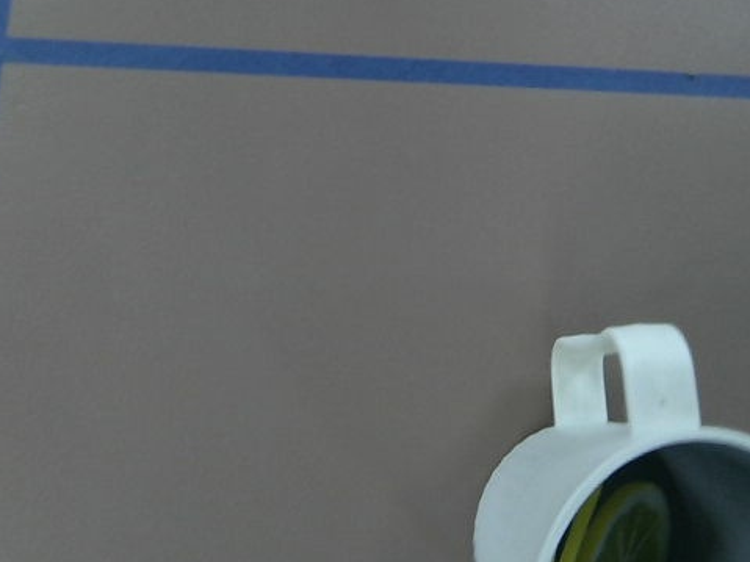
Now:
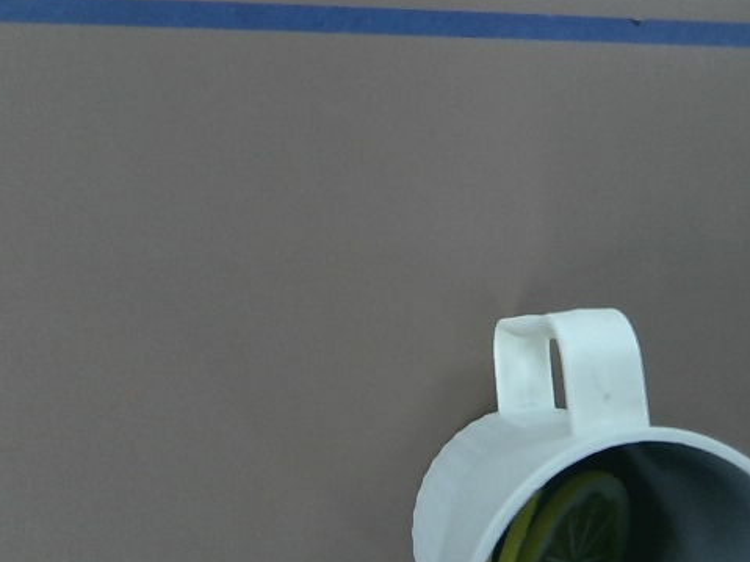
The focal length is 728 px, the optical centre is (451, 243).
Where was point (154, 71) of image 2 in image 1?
[259, 112]
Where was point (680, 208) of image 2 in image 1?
[727, 248]
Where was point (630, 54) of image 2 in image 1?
[683, 105]
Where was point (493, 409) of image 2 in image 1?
[550, 423]
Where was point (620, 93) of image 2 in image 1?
[674, 140]
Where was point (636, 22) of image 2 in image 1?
[689, 76]
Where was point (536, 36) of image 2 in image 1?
[597, 88]
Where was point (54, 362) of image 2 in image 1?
[164, 366]
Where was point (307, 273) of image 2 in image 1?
[386, 295]
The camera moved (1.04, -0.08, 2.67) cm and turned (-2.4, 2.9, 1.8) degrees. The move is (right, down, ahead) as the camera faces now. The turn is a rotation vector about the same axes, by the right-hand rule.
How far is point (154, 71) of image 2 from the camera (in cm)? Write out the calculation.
In image 1: (259, 112)
Lens distortion: small
Corrected for the turn = (259, 112) rotated by (2.4, -2.9, -1.8) degrees = (213, 85)
Disparity in x = 213 - 154 = 59 px
Pixels from centre = 213 - 451 = -238 px
Depth = (focal length * move right - pixels from centre * move ahead) / disparity = (728 * 1.04 - (-238) * 2.67) / 59 = (757.12 - (-635.46)) / 59 = 1392.58 / 59 = 23.6 cm
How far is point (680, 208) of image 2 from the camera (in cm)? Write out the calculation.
In image 1: (727, 248)
Lens distortion: small
Corrected for the turn = (727, 248) rotated by (2.4, -2.9, -1.8) degrees = (685, 210)
Disparity in x = 685 - 680 = 5 px, too small to triangulate
Depth by eye: about 26.5 cm
